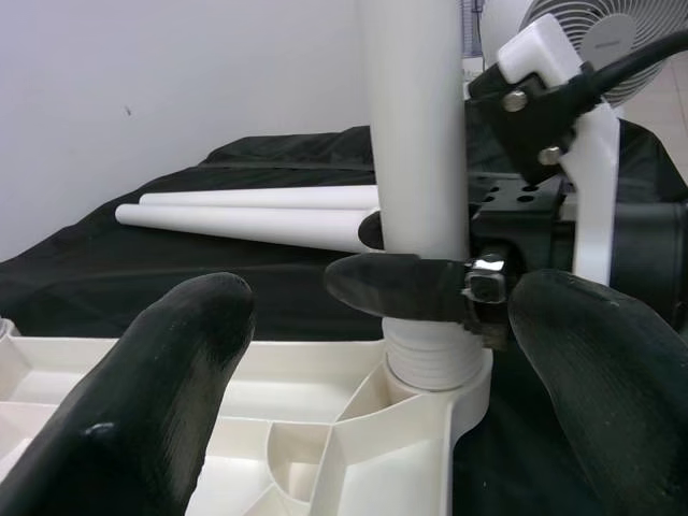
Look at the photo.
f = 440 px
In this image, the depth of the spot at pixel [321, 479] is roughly 17cm.
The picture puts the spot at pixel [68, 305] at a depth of 33cm.
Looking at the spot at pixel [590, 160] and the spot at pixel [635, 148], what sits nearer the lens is the spot at pixel [590, 160].
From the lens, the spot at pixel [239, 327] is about 9cm away.
